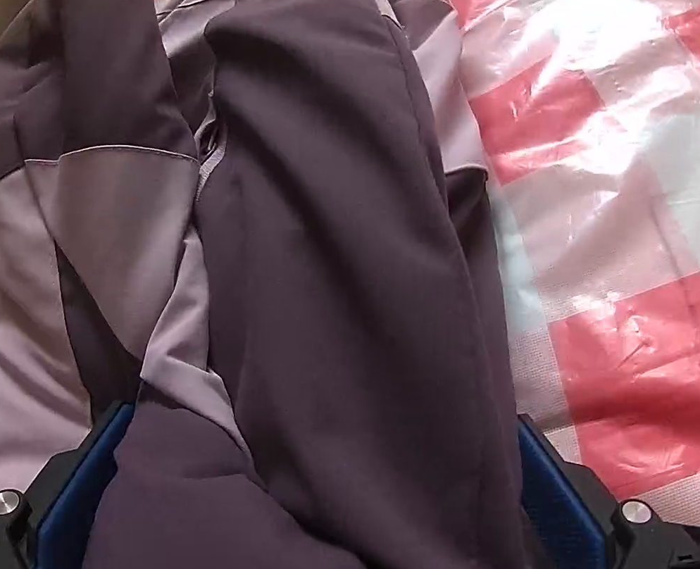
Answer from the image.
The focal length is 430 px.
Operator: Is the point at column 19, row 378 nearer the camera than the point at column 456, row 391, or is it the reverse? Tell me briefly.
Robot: The point at column 456, row 391, it seems.
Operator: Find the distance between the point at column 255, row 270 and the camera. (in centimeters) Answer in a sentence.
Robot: The camera is 9.4 cm from the point at column 255, row 270.
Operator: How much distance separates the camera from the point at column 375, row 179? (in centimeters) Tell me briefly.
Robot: About 8.9 cm from the camera.
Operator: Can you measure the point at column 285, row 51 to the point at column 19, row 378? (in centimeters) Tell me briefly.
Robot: Just about 13.3 cm.
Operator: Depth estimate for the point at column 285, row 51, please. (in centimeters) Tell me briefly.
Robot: Roughly 9.9 cm from the viewpoint.
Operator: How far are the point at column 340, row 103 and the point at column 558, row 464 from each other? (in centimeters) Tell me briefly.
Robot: Straight line: 9.4 cm.
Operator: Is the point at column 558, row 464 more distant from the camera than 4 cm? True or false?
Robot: true
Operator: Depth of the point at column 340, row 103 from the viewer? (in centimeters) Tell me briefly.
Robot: Close to 9.5 cm.
